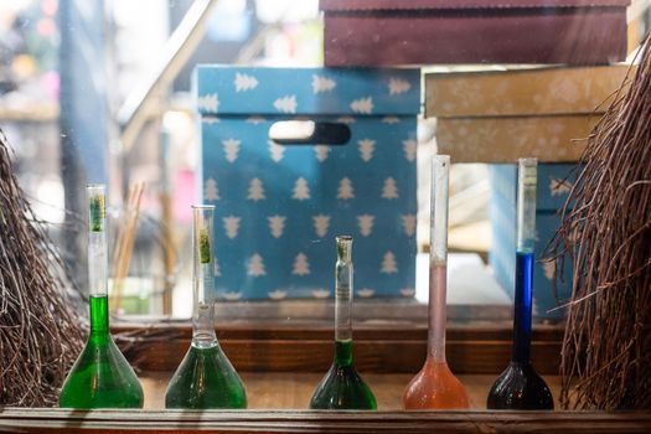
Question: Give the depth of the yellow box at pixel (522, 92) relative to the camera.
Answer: 141.8 cm

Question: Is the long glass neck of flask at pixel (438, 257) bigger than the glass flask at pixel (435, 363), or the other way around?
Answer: The glass flask

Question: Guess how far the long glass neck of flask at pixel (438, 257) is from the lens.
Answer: 116.6 cm

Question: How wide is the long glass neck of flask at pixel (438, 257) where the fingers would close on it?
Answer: 1.5 cm

